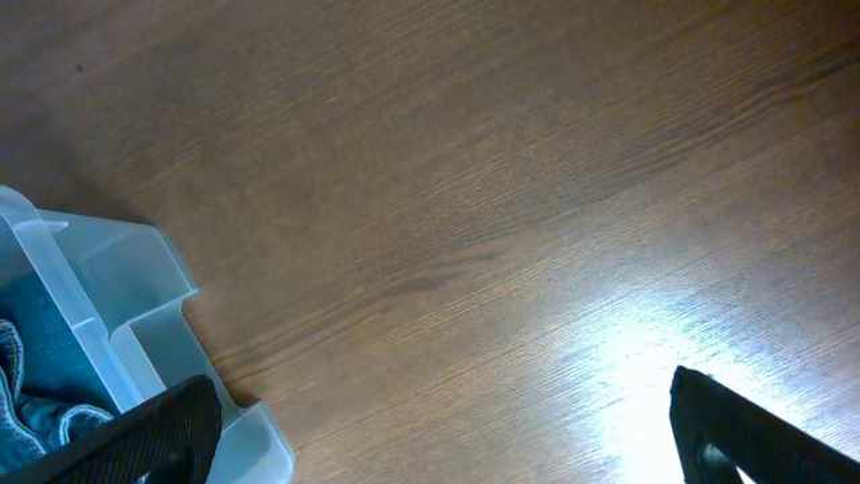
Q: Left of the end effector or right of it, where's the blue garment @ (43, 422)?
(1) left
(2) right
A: 1
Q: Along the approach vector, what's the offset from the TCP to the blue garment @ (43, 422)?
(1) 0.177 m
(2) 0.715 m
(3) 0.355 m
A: 1
